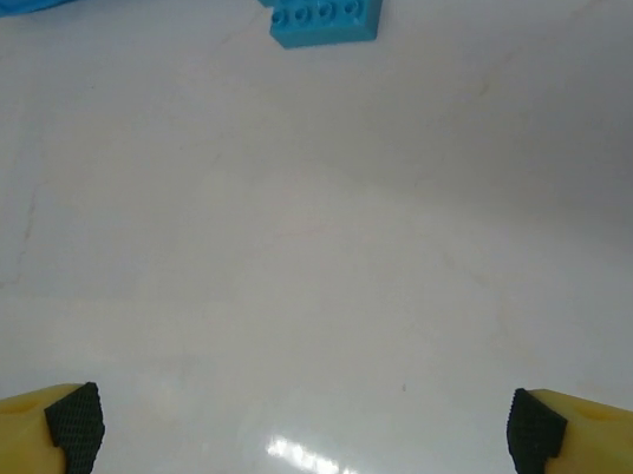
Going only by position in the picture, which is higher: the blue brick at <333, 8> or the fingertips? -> In the picture, the blue brick at <333, 8> appears higher than the fingertips.
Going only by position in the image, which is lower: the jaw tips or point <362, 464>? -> In the image, point <362, 464> appears lower than the jaw tips.
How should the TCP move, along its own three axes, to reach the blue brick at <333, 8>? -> It's 1.6 centimetres right, 7.4 centimetres up and 22.7 centimetres forward in the gripper's frame.
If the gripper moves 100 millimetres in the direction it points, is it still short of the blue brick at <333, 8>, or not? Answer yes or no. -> yes
